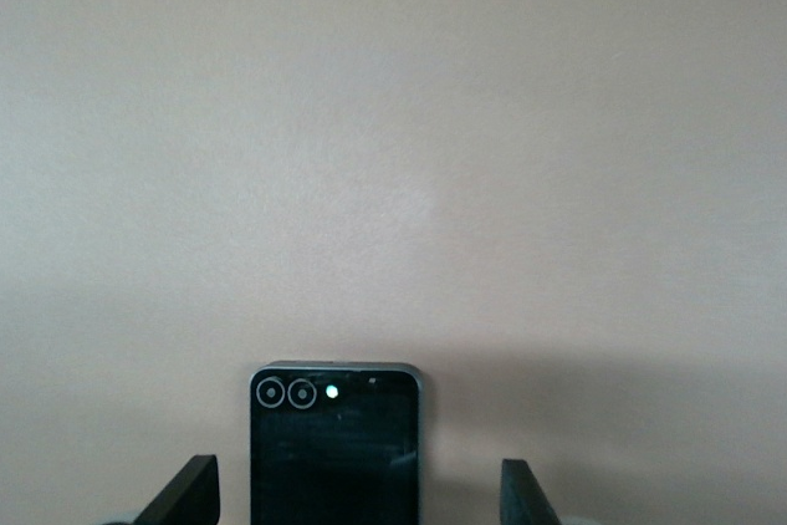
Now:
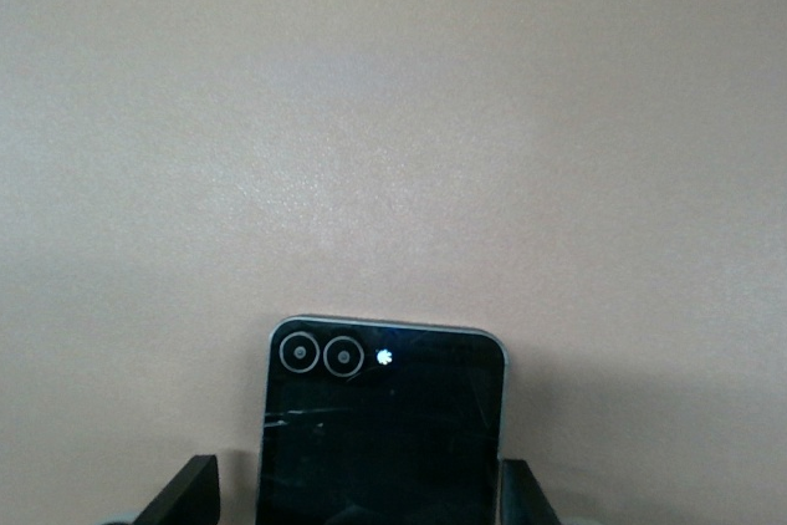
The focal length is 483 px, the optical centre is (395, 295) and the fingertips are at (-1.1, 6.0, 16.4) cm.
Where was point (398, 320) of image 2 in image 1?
[344, 361]
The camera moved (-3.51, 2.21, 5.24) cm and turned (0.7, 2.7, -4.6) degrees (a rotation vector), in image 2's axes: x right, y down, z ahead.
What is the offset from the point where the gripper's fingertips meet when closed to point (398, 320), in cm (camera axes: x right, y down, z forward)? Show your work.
In image 1: (344, 361)
Lens distortion: small
Without the rotation = (344, 361) rotated by (-0.7, -2.7, 4.6) degrees = (315, 362)
Shift in x = 315 − 398 = -83 px
Pixels from centre = 315 − 395 = -80 px
Depth = (focal length × move right − pixels from centre × move ahead) ÷ shift = (483 × (-3.51) − (-80) × 5.24) ÷ (-83) = (-1695.33 − (-419.2)) ÷ (-83) = -1276.13 ÷ (-83) = 15.4 cm
Right of the camera = (x − centre x) × depth ÷ focal length = (398 − 395) × 15.4 ÷ 483 = 0.1 cm
Down from the camera = (y − centre y) × depth ÷ focal length = (320 − 295) × 15.4 ÷ 483 = 0.8 cm
From the fingertips = (right, down, depth) − fingertips = (0.1, 0.8, 15.4) − (-1.1, 6.0, 16.4) = (1.2, -5.2, -1.0) cm
Between the fingers? no
